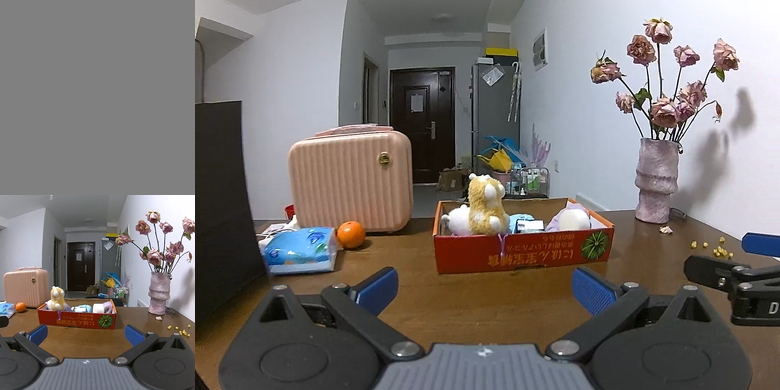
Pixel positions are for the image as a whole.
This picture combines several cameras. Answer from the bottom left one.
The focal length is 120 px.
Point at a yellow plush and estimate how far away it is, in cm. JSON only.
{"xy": [57, 298], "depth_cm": 46.4}
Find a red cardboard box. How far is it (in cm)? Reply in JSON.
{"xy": [76, 321], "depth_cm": 46.9}
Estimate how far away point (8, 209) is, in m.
1.981
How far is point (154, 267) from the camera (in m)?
0.565
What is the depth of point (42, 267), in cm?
286.5
